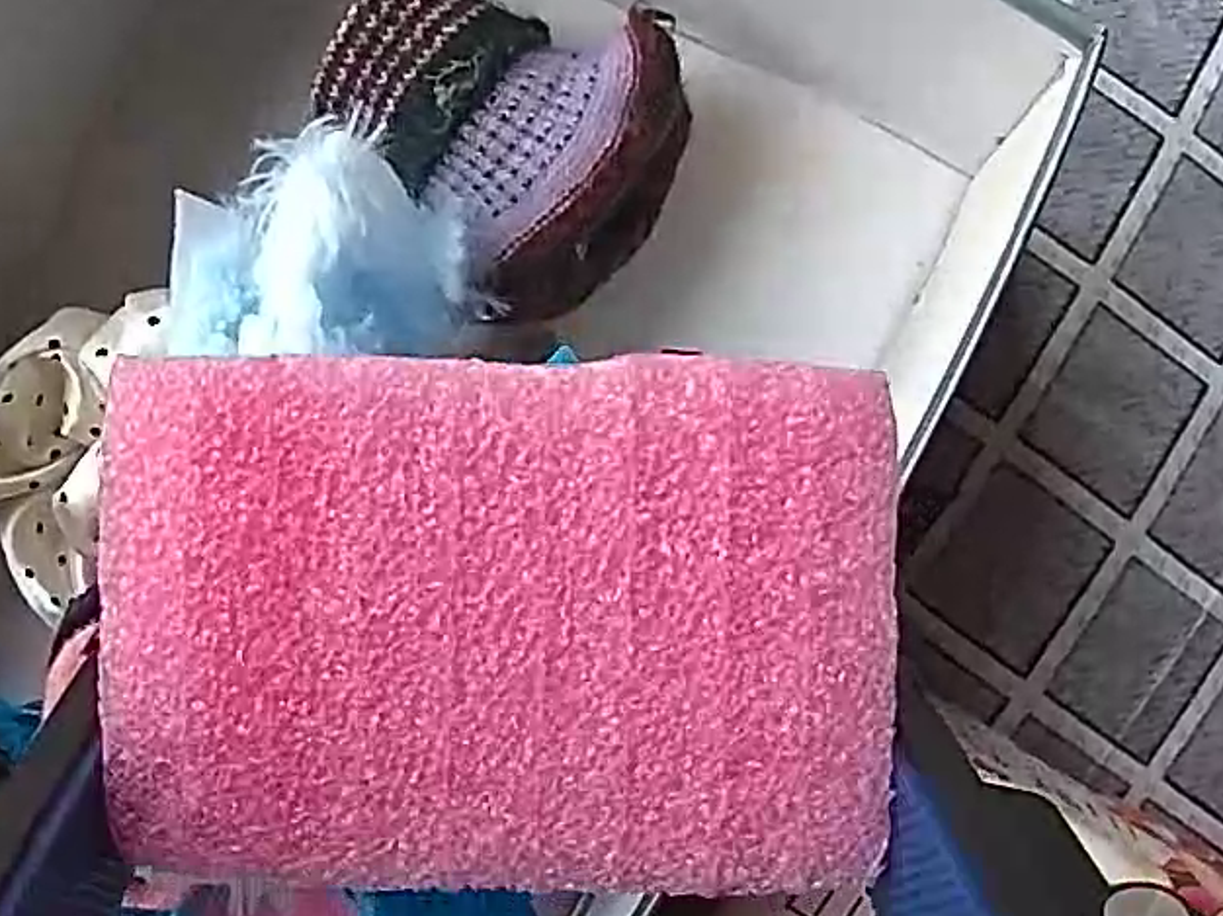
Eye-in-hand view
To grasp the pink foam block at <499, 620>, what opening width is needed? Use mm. Approximately 45 millimeters
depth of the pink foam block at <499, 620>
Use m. Approximately 0.098 meters
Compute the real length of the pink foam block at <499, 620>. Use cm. Approximately 6.9 centimeters
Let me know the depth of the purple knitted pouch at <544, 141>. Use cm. Approximately 22.9 centimeters
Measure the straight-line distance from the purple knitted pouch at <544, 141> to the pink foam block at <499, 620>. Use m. Approximately 0.146 meters
